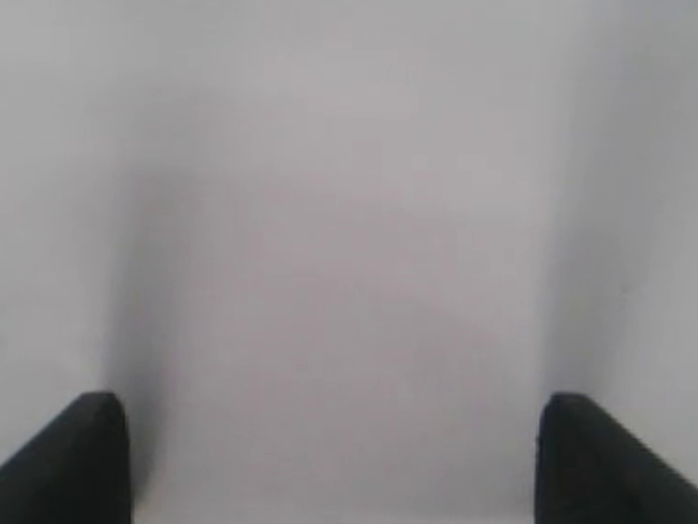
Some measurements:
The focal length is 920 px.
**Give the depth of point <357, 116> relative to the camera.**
It's about 13.3 cm away.

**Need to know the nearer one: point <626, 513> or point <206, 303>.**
Point <626, 513> is closer to the camera.

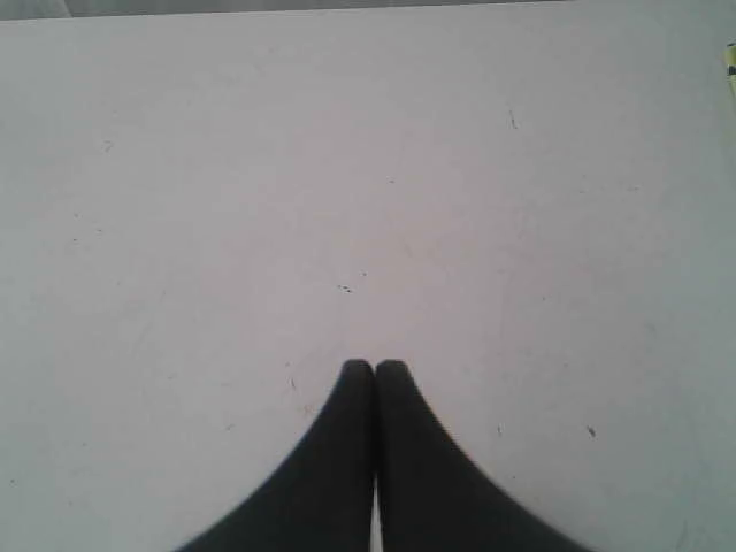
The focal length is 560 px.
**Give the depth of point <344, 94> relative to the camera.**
It's about 49.6 cm away.

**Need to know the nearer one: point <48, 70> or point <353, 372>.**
Point <353, 372> is closer to the camera.

